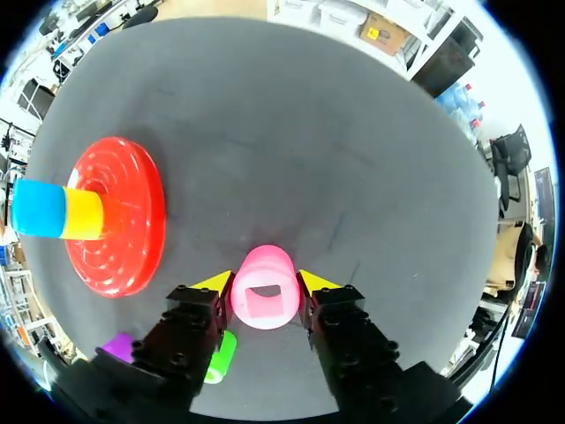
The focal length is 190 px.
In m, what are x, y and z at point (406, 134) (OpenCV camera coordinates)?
(0.155, -0.082, 0.162)

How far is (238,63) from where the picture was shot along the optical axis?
0.546ft

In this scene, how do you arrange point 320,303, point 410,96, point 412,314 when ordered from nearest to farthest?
point 320,303 → point 412,314 → point 410,96

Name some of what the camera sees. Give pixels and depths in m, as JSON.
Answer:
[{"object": "pink cylinder", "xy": [263, 301], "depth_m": 0.091}]

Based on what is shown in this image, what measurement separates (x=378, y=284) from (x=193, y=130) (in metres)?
0.231

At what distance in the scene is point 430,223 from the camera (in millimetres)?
153

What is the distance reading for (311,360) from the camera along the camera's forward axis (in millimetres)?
138

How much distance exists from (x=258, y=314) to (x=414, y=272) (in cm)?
17.2

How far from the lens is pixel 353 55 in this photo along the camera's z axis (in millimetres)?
172

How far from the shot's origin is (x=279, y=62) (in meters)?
0.167

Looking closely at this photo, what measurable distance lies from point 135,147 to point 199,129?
0.225 ft

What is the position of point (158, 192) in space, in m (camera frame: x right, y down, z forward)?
(-0.100, -0.012, 0.144)

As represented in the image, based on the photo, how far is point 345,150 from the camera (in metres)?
0.158

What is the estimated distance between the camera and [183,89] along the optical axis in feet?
0.533

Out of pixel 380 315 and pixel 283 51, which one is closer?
pixel 380 315

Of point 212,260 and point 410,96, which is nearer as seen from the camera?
point 212,260

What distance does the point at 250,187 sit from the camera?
0.154 meters

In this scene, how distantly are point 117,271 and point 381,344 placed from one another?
0.647ft
